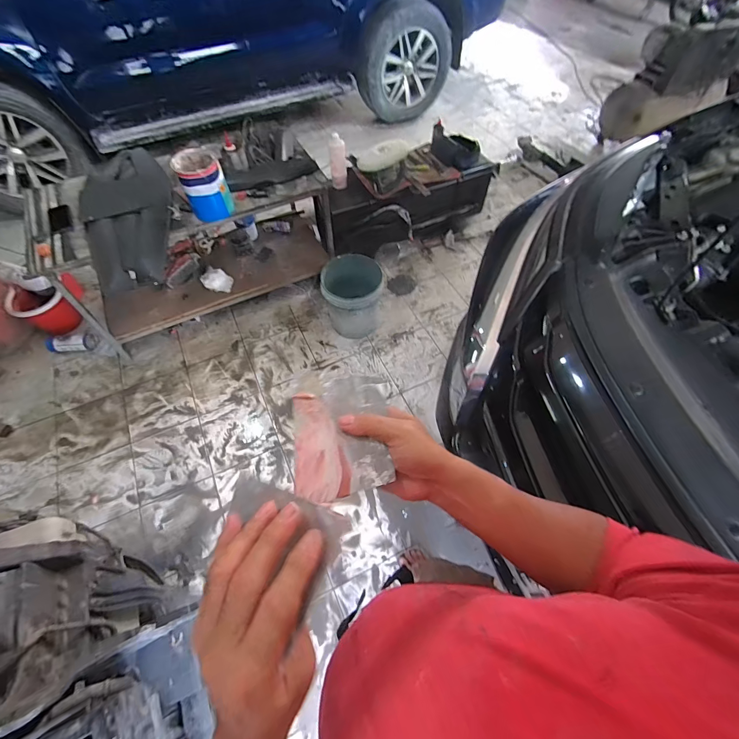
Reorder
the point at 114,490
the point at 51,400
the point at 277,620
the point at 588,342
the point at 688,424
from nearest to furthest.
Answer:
the point at 277,620, the point at 688,424, the point at 588,342, the point at 114,490, the point at 51,400

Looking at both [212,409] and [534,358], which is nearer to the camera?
[534,358]

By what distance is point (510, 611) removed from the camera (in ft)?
0.909

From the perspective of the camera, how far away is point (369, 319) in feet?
6.082

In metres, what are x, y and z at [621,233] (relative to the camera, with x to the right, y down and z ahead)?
(0.495, -0.267, 0.709)

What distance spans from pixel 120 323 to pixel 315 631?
1.733 meters

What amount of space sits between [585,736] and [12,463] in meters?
2.254

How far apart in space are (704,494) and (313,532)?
53.4cm

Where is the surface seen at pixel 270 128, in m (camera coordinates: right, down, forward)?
(-0.560, -1.356, 2.031)

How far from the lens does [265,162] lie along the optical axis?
1.818 meters

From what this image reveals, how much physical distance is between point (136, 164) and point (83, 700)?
2.172 m

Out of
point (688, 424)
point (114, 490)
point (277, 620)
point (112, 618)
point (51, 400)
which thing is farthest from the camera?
point (51, 400)

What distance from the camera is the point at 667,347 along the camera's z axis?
0.600 m

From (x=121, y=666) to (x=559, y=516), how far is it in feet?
2.648

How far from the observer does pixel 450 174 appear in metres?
2.336

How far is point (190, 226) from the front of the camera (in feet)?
5.043

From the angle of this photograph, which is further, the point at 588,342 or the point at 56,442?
the point at 56,442

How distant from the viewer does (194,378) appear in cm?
186.0

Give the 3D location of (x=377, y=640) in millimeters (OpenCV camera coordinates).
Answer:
(8, 281, 374)

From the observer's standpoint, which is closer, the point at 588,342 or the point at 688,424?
the point at 688,424

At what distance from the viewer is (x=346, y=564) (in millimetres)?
1378

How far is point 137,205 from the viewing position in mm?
1649

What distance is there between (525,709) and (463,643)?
7.9 cm
